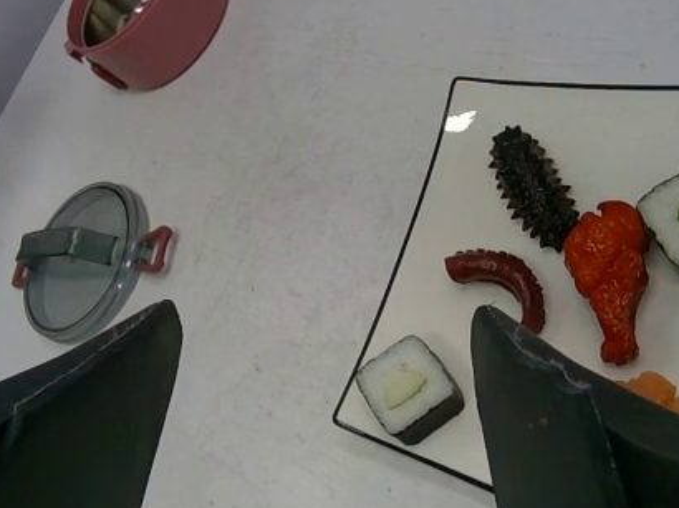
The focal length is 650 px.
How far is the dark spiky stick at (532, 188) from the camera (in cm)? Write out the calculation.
Real size ≈ 3.1 cm
Edges: (507, 205), (557, 173)
Size in the image = √((557 - 507)² + (205 - 173)²) = 59 px
Depth = focal length × real size / size in the image = 650 × 3.1 / 59 = 34.2 cm
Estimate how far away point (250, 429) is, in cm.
40.9
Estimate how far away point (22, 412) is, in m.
0.084
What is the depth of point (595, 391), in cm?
9.5
